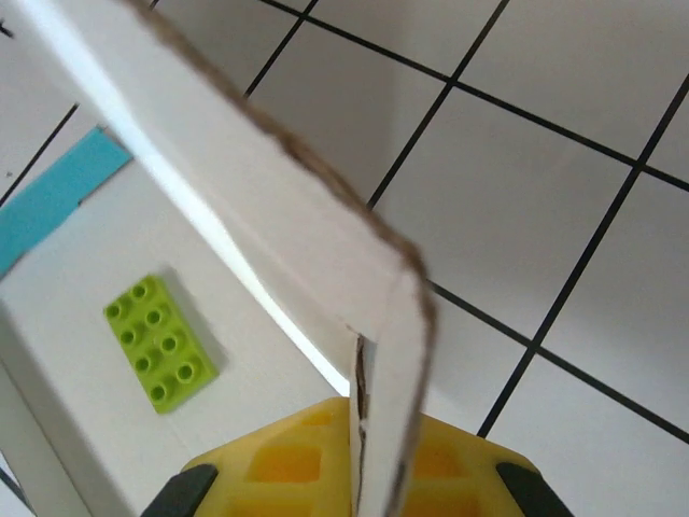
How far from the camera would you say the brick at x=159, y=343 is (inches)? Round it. 8 in.
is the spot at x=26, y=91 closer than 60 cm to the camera Yep.
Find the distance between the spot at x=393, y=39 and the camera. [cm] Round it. 24 cm.
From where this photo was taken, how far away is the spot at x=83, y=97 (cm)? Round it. 27 cm.
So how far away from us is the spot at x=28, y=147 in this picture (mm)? 266 mm.
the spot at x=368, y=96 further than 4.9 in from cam Yep.
